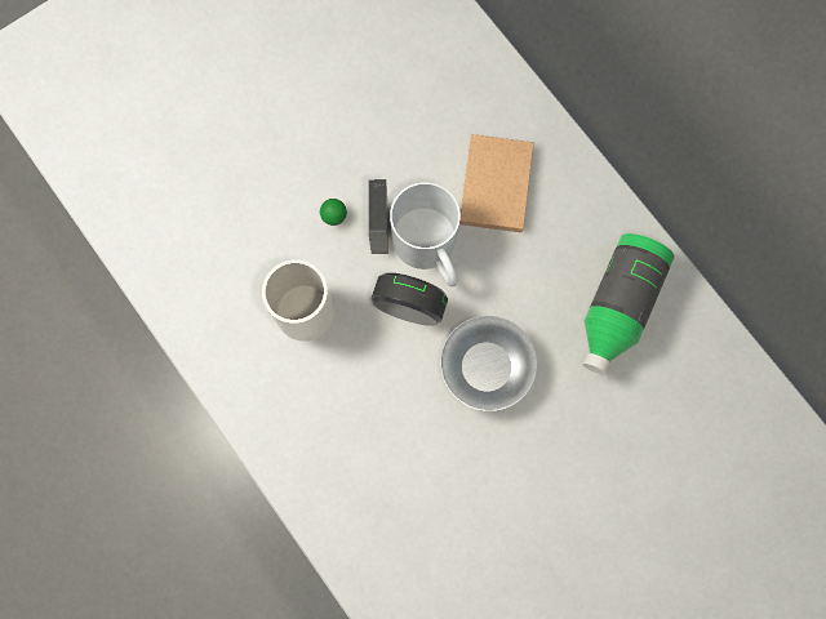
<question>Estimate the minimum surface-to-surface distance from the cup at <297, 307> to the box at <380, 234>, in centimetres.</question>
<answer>7.1</answer>
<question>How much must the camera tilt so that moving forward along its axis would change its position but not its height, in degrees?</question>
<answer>77</answer>
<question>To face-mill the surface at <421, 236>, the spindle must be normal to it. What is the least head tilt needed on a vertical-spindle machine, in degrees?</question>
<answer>0</answer>
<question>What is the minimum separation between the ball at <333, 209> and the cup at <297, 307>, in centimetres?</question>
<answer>7.3</answer>
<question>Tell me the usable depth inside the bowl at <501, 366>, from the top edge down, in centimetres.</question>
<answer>2.8</answer>
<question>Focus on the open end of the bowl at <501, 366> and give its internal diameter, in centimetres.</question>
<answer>10.8</answer>
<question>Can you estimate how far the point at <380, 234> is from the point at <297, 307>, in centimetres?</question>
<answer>14.3</answer>
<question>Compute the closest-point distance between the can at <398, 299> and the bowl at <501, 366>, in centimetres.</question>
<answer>1.7</answer>
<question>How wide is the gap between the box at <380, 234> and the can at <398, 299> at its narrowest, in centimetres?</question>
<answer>3.8</answer>
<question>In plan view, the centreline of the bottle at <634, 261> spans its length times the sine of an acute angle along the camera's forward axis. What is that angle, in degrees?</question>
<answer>65</answer>
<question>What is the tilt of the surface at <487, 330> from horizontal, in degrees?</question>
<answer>37</answer>
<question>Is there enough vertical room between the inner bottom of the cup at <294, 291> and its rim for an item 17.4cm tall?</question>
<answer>no</answer>
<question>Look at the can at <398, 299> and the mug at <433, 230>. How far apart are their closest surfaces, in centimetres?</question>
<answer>1.2</answer>
